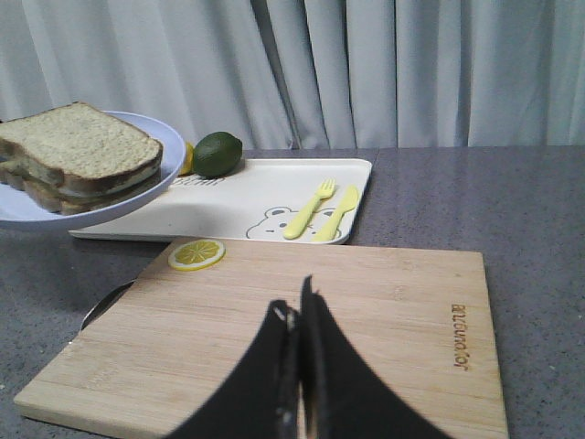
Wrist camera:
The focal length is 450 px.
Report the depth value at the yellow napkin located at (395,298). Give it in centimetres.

I don't see any yellow napkin in this image.

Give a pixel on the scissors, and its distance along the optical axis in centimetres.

I don't see the scissors anywhere in the frame.

For this photo, is point (54,422) or point (350,297) closer to the camera?

Point (54,422) is nearer.

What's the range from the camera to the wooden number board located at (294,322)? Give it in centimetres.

No wooden number board in view, so I can't say.

distance from camera to the wooden cutting board located at (365,321)? Give it in centimetres.

Approximately 35.6 cm.

Give a pixel on the sandwich, and its distance along the optical axis in centimetres.

(77,150), 41.9 cm

